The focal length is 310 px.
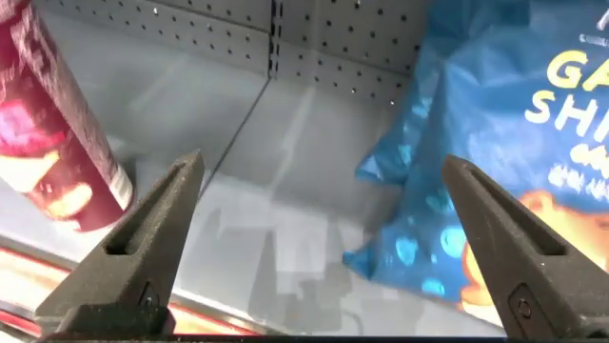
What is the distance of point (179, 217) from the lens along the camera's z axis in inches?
3.91

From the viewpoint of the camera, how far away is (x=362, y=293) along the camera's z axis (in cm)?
26.2

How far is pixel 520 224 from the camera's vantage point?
8.7 cm

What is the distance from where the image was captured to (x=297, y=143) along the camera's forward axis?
1.215 feet

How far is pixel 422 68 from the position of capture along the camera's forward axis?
0.874 ft

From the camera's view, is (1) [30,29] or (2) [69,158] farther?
(2) [69,158]

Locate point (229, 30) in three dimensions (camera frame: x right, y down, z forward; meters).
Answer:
(-0.091, -0.178, 0.395)

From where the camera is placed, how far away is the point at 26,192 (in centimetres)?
21.0

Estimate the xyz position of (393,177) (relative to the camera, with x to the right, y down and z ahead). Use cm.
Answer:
(9.6, 0.7, 32.4)

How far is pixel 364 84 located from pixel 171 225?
1.186ft

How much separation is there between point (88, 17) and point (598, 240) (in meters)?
0.597

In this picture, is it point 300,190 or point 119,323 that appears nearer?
point 119,323

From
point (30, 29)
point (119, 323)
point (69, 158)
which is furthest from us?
point (69, 158)

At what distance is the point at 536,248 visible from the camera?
0.081 metres

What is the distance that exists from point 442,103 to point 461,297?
5.45 inches

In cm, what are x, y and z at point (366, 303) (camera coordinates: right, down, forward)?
(5.4, 11.0, 25.7)

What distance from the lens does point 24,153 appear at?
180 millimetres

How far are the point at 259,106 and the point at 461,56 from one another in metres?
0.257

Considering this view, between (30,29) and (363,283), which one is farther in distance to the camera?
(363,283)

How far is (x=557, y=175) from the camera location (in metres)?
0.185

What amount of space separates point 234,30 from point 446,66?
28.2 centimetres

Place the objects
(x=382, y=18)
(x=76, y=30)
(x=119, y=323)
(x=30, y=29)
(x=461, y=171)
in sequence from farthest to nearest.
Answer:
(x=76, y=30) > (x=382, y=18) > (x=30, y=29) > (x=461, y=171) > (x=119, y=323)

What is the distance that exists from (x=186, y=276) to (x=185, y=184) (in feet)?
0.587
